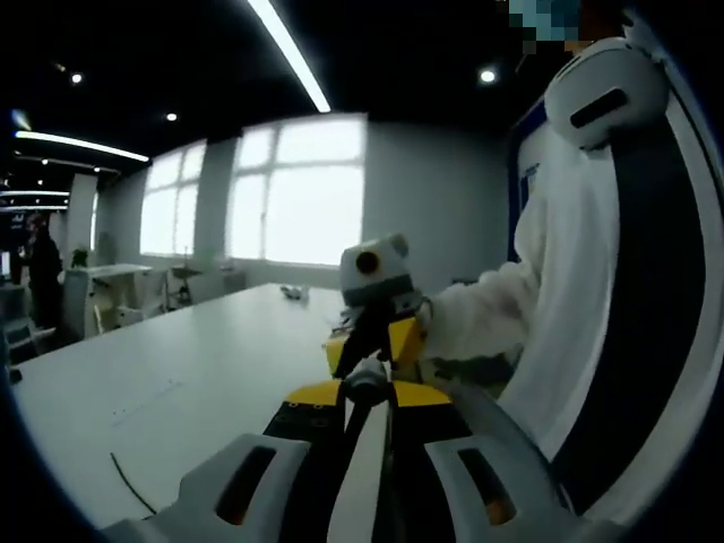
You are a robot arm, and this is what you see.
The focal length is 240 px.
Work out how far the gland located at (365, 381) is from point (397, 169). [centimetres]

about 249.4 centimetres

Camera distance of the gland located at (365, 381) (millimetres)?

about 105 millimetres

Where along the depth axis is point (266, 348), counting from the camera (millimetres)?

about 823 millimetres

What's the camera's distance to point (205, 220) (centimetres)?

about 262.7 centimetres

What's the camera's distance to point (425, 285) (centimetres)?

about 241.6 centimetres

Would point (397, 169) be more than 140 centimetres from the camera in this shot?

yes

